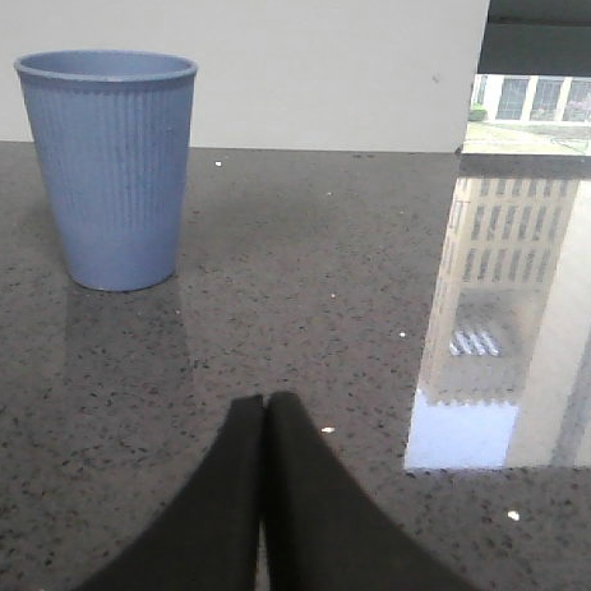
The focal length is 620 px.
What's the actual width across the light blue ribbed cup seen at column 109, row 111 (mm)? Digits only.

65

